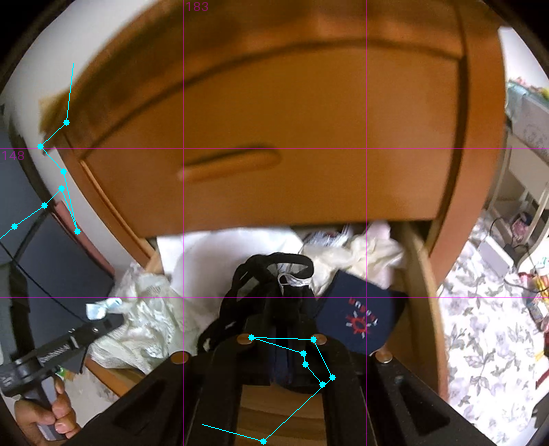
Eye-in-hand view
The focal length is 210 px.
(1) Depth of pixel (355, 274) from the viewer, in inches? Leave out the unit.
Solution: 8.6
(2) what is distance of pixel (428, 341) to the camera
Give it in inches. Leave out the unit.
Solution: 5.4
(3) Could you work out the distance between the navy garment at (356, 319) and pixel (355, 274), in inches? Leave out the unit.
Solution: 2.1
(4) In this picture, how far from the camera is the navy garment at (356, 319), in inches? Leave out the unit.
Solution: 7.1
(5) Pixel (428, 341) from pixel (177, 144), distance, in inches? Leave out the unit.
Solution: 11.0
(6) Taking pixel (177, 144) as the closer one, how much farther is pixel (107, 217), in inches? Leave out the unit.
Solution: 3.1
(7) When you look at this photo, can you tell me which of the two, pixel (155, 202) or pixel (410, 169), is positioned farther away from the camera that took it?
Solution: pixel (155, 202)
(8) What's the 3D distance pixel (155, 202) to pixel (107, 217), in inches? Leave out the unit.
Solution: 4.5
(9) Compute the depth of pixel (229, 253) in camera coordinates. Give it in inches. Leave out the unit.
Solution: 8.6
